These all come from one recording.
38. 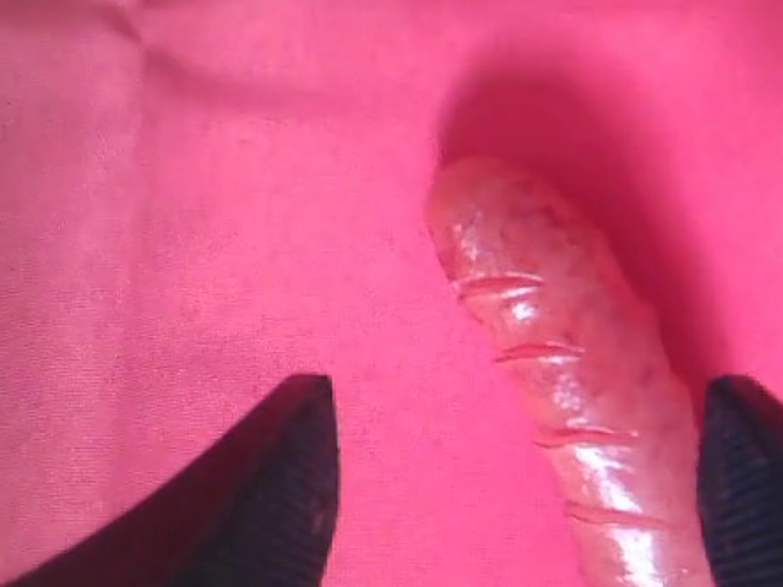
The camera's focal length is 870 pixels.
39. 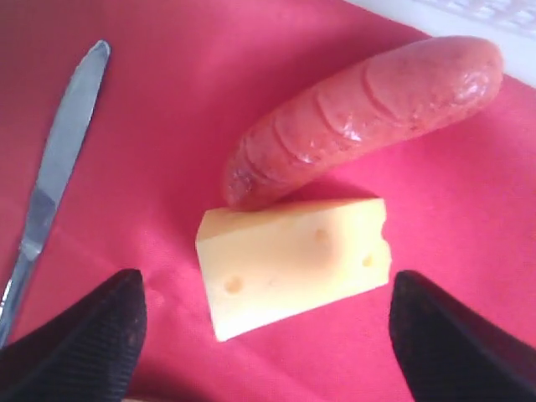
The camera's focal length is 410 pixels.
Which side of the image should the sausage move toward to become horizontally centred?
Left
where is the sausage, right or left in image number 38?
Right
